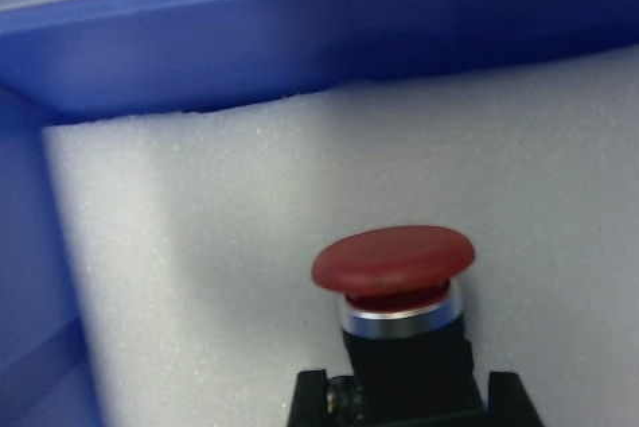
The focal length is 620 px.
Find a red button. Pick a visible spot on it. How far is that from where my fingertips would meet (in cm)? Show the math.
Where the fingertips would meet: pixel (416, 407), depth ≈ 16.0 cm
Red button: pixel (371, 267), depth ≈ 13.7 cm
Ahead = object depth - fingertip depth = 13.7 - 16.0 = -2.3 cm
Right of the fingertips ≈ -1.2 cm
Down from the fingertips ≈ -3.9 cm
Straight-line distance = sqrt(ahead^2 + right^2 + down^2) = sqrt((-2.3)^2 + (-1.2)^2 + (-3.9)^2) = 4.7 cm
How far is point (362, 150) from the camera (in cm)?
16.6
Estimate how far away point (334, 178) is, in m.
0.167
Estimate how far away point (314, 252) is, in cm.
16.9
